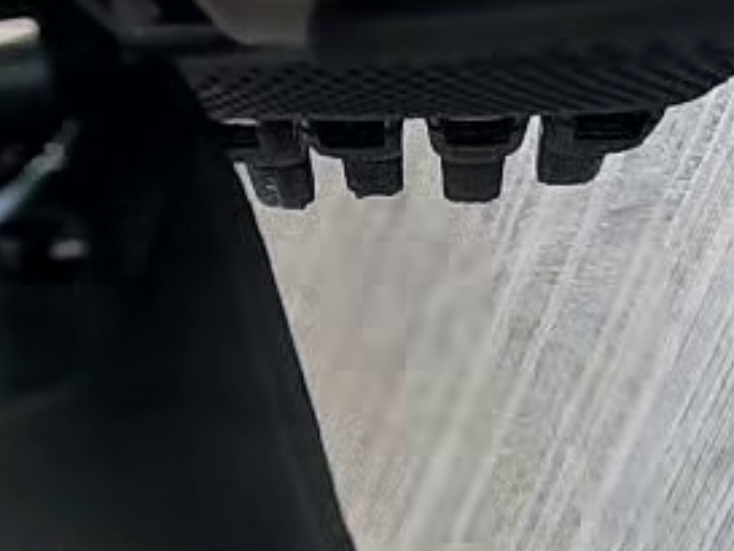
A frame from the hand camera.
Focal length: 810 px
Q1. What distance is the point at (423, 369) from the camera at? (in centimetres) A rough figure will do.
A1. That's 81 cm.

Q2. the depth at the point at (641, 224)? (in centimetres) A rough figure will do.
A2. Somewhere near 68 cm.

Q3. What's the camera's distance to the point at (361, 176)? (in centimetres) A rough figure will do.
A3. 14 cm.

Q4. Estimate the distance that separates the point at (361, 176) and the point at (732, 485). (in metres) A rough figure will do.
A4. Around 0.56 m.

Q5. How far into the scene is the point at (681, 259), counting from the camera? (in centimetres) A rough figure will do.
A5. The point at (681, 259) sits about 65 cm away.

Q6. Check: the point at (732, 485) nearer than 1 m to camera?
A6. Yes

